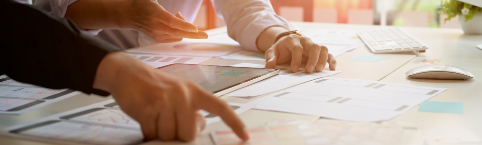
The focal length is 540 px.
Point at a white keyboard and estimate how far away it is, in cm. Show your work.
Location: (391, 40)
Edges: (358, 35), (428, 46)
Span in the image = √((428 - 358)² + (46 - 35)²) = 71 px
True span ≈ 16.2 cm
Depth = focal length · true span / span in the image = 540 · 16.2 / 71 = 123.2 cm
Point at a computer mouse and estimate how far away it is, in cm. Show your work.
Location: (439, 72)
Edges: (407, 71), (473, 75)
Span in the image = √((473 - 407)² + (75 - 71)²) = 66 px
True span ≈ 10.4 cm
Depth = focal length · true span / span in the image = 540 · 10.4 / 66 = 85.1 cm
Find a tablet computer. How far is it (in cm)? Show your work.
Location: (219, 76)
Edges: (157, 68), (276, 73)
Span in the image = √((276 - 157)² + (73 - 68)²) = 119 px
True span ≈ 19.4 cm
Depth = focal length · true span / span in the image = 540 · 19.4 / 119 = 88.0 cm
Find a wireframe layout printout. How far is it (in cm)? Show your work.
Location: (347, 98)
Edges: (249, 103), (446, 88)
Span in the image = √((446 - 249)² + (103 - 88)²) = 198 px
True span ≈ 26.6 cm
Depth = focal length · true span / span in the image = 540 · 26.6 / 198 = 72.5 cm
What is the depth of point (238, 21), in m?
1.290
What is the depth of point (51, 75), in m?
0.670
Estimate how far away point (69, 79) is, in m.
0.657
